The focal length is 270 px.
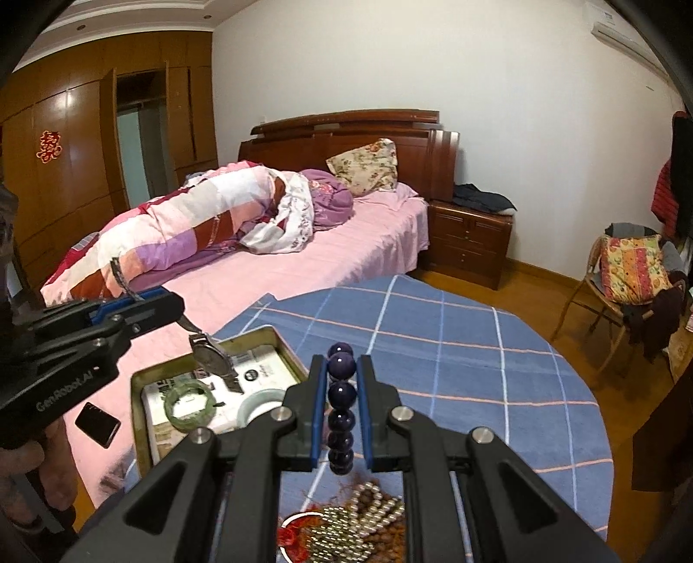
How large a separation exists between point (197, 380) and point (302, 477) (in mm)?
163

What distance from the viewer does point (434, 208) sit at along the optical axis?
147.8 centimetres

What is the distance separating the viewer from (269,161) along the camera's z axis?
6.936 feet

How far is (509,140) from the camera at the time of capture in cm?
127.1

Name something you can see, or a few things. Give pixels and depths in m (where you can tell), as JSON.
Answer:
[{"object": "blue checked cloth", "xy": [455, 347], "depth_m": 0.332}, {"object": "watch", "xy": [212, 353], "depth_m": 0.175}, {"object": "gold tin tray", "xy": [277, 336], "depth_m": 0.317}, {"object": "green bangle", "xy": [191, 405]}, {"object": "purple bead bracelet", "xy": [342, 407]}]

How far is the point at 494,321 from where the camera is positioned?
1.194ft

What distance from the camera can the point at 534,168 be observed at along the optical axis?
1.266 m

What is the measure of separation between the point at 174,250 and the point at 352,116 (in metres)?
1.594

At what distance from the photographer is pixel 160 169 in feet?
7.620

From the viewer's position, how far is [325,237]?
1076 mm

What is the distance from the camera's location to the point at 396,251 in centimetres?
117.0

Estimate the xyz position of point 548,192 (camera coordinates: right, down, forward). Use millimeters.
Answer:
(1439, -711, 1283)

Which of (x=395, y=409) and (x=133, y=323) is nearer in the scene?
(x=395, y=409)

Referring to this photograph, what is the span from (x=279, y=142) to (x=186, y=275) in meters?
1.736

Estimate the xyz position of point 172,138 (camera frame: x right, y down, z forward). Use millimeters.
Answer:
(-1757, -1673, 2049)

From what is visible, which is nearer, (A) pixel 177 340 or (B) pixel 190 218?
(A) pixel 177 340

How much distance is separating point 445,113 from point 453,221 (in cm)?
81.6

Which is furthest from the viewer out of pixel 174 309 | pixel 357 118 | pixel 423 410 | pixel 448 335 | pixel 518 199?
pixel 357 118
